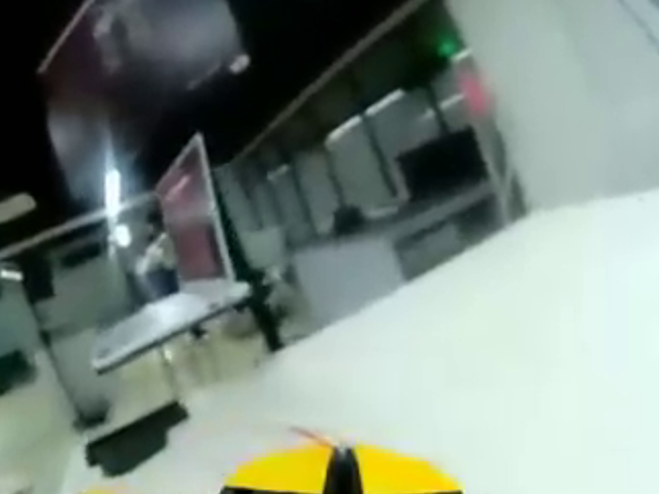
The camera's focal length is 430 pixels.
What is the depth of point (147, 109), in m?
0.648
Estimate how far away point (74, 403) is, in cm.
300.4
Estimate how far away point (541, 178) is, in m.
2.529
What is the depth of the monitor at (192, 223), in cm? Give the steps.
Physical size ≈ 22.0 cm
Opposite edges: (177, 156), (205, 280)
Size in the image = √((205 - 177)² + (280 - 156)²) = 127 px
Depth = focal length × physical size / size in the image = 430 × 22.0 / 127 = 74.5 cm
